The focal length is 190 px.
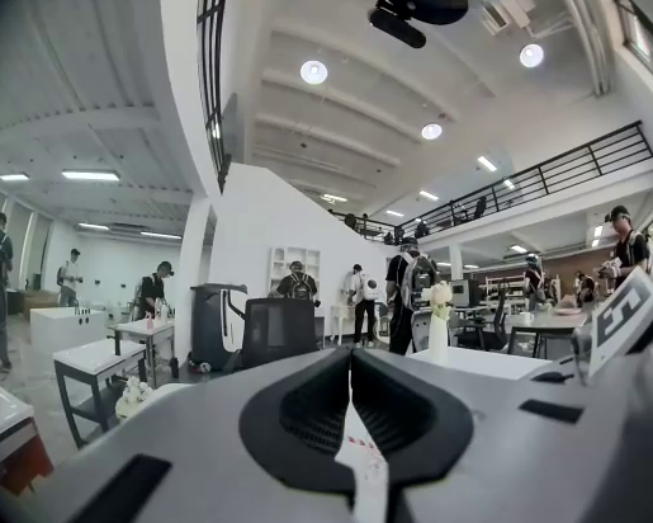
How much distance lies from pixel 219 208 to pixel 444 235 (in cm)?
607.9

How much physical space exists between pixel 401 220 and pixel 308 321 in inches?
443.07

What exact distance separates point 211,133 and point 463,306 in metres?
5.158

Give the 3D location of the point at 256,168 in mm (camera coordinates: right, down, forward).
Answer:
(-1653, -2136, 4091)

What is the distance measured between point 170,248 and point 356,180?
8095mm

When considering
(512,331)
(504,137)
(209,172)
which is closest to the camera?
(512,331)

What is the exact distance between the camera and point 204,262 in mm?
5225

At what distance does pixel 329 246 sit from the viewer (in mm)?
4462

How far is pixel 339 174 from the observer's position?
8.403 metres

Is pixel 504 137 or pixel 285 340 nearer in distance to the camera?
pixel 285 340

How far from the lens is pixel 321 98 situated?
4.720 meters

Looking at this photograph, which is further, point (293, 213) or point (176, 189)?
point (293, 213)

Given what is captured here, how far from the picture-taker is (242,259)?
146.01 inches

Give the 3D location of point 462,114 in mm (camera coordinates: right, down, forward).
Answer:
(4341, -4834, 4351)

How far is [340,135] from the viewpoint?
623.1 centimetres

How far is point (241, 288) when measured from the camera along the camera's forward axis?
8.712 ft

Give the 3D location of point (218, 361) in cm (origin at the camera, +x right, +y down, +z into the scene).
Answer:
(-140.5, 128.1, 220.5)

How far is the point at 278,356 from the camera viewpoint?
116.0cm

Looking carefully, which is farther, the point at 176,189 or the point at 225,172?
the point at 225,172

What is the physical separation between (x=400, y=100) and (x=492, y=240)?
5.189m

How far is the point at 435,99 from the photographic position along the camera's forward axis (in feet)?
13.004

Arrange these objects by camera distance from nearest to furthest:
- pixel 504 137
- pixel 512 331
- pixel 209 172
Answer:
1. pixel 512 331
2. pixel 209 172
3. pixel 504 137

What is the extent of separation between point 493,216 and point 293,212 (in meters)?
5.045
